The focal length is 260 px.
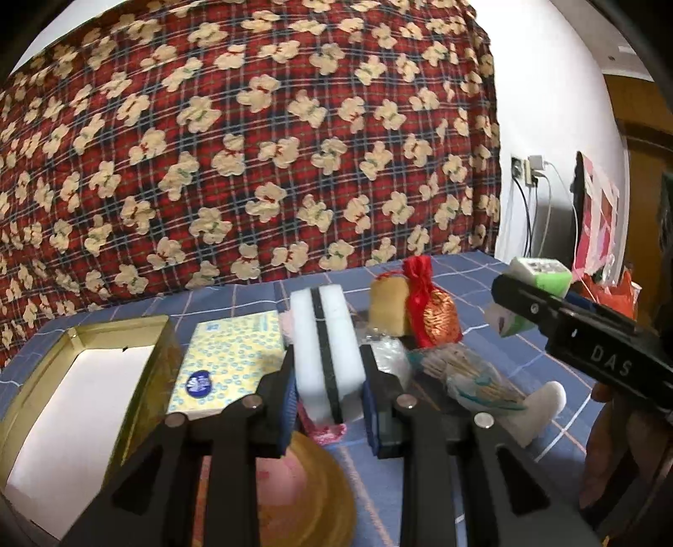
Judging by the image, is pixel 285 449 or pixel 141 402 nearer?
pixel 285 449

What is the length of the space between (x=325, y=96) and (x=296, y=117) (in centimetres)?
7.6

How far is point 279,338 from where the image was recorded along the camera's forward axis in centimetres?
22.2

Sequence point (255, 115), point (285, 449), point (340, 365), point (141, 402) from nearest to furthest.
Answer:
point (285, 449) < point (340, 365) < point (141, 402) < point (255, 115)

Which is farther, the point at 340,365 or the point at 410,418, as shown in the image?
the point at 340,365

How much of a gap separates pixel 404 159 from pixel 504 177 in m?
0.40

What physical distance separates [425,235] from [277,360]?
0.50 m

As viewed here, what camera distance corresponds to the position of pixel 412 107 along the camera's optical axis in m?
0.44

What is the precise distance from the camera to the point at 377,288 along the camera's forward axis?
28.0 cm

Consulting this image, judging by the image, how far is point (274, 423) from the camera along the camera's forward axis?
0.07 meters

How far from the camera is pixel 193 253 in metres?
0.42

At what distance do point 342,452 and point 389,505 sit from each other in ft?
0.18

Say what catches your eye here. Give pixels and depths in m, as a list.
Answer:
- red drawstring pouch [428,303]: 0.257 m
- yellow tissue pack [227,361]: 0.186 m
- gold round lid [303,496]: 0.091 m
- bear-print blanket [252,147]: 0.383 m
- tan pouch [388,303]: 0.273 m
- blue checked bedsheet [525,370]: 0.212 m

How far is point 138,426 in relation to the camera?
0.428 feet

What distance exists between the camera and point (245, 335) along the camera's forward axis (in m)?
0.22

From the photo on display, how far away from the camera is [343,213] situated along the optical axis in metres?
0.50

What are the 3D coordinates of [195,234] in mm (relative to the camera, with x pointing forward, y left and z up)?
(410, 240, 95)

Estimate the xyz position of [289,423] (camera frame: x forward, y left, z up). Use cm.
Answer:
(7.8, 1.4, -4.6)
